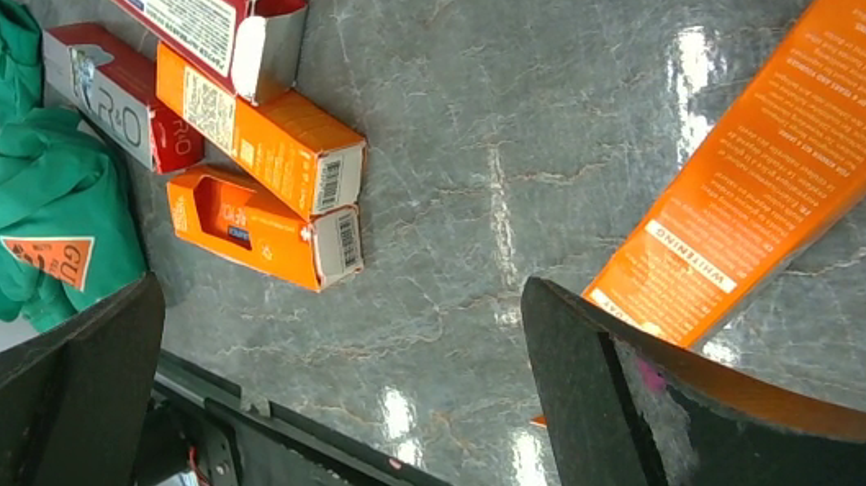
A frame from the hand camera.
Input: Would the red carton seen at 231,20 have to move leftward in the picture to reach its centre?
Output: no
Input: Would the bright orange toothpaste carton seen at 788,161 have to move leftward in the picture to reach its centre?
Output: yes
